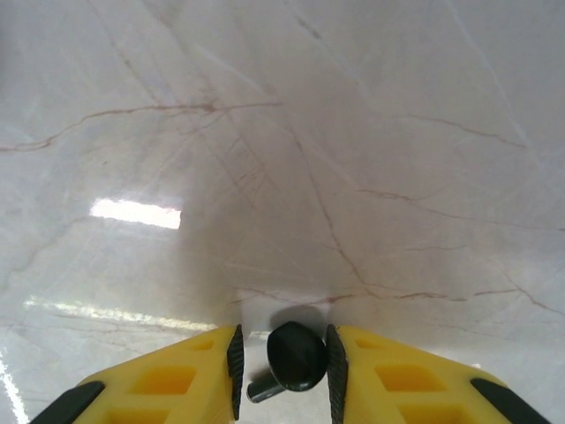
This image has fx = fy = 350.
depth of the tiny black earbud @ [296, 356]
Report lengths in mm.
Roughly 85 mm from the viewpoint.
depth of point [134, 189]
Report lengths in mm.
Roughly 77 mm from the viewpoint.
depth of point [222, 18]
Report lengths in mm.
Roughly 60 mm from the viewpoint.
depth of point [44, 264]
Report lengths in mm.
Roughly 88 mm from the viewpoint.
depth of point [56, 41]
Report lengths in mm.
Roughly 64 mm from the viewpoint.
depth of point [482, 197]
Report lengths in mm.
Roughly 73 mm from the viewpoint.
